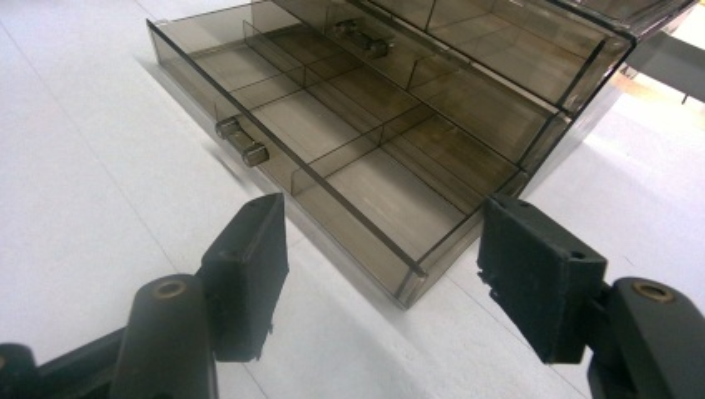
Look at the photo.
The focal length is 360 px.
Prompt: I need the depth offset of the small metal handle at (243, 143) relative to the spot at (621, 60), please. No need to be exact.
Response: The depth of the small metal handle at (243, 143) exceeds that of the spot at (621, 60) by 57 mm.

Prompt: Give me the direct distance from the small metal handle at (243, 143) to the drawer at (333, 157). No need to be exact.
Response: Taking depth into account, the small metal handle at (243, 143) and the drawer at (333, 157) are 49 mm apart.

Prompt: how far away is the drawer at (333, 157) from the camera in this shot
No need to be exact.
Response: The estimated depth of the drawer at (333, 157) from the camera is 203 mm.

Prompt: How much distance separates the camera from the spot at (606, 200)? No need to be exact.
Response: As far as I can tell, the spot at (606, 200) is 226 mm from the camera.

